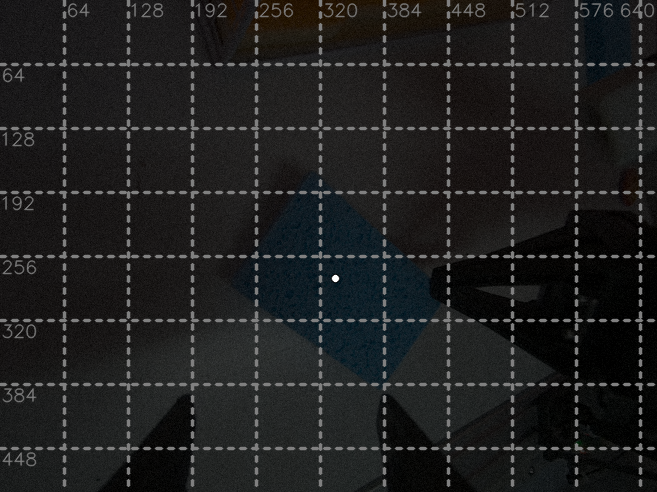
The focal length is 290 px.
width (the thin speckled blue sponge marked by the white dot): 8 centimeters
